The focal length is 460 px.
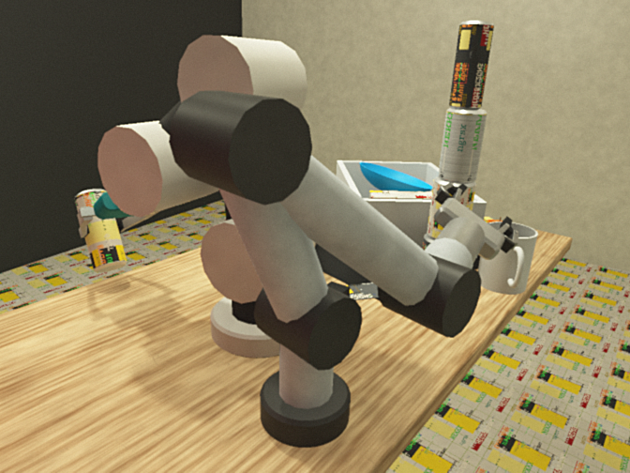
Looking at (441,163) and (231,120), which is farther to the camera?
(441,163)

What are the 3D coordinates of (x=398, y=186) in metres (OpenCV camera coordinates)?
(0.191, -0.114, 1.042)

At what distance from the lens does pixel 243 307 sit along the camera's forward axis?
0.615 meters

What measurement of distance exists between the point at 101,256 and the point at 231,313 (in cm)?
26.4

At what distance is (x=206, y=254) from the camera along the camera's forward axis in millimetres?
594

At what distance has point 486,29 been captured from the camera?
0.712 metres

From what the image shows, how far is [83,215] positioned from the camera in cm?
66.3

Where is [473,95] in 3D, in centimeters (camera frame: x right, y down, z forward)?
(26.0, -23.0, 74.6)

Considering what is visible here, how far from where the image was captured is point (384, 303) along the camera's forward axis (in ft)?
1.651

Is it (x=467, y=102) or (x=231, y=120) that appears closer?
(x=231, y=120)

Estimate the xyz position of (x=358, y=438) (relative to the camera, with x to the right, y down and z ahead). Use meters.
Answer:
(0.046, 0.213, 0.482)

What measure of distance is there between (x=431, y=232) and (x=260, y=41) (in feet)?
1.532

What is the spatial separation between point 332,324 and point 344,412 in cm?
11.1

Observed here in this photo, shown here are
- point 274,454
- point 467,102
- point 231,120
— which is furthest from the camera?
point 467,102

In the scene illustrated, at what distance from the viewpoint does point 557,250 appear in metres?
1.008

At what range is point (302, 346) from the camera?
0.420m

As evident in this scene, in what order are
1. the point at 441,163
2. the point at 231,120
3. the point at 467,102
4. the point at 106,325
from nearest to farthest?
the point at 231,120, the point at 106,325, the point at 467,102, the point at 441,163

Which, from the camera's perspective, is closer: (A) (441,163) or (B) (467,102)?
(B) (467,102)

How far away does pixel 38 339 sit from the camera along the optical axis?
632 mm

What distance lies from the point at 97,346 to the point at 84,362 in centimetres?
3.5

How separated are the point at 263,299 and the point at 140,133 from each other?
235mm

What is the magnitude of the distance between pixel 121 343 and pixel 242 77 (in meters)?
0.392

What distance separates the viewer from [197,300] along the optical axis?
2.447 feet
